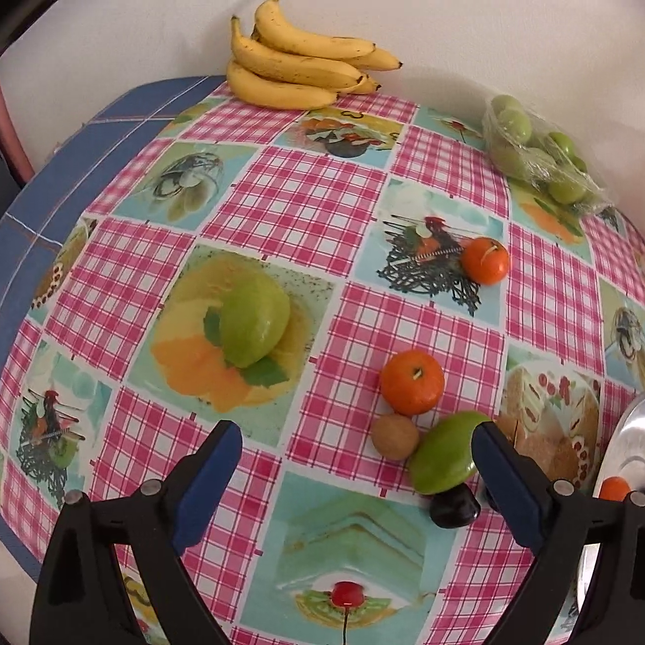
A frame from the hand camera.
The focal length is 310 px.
When passing the green apple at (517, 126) over to the tangerine at (412, 377), does the object travel leftward in the photo? yes
Which side of the green apple needs a block so the tangerine at (412, 377) can't slide sideways into it, right or left, from the camera's view? left
If a flash went off at the camera, which object would its light reach first, the green apple or the green fruit at (440, 464)? the green fruit
If the two were slid sideways, each keeping its distance from the camera, until they overlapped in the picture, which of the green fruit at (440, 464) or the green apple would be partly hidden? the green apple
If the image were displayed upside down on a monitor, which of the tangerine at (412, 377) or the green apple would a viewer see further down the screen? the green apple
